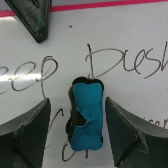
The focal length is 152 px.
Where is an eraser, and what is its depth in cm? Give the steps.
Pixel: (88, 115)
Opposite edges: (84, 149), (85, 77)
Apparent span = √((85 - 84)² + (149 - 77)²) = 72 px
True span ≈ 7.8 cm
Distance from the camera = focal length · true span / apparent span = 152 · 7.8 / 72 = 16.5 cm
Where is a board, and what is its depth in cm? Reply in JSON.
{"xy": [134, 31], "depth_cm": 19.8}
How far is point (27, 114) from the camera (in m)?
0.102
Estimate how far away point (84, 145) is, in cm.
15.7
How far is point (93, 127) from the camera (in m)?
0.158
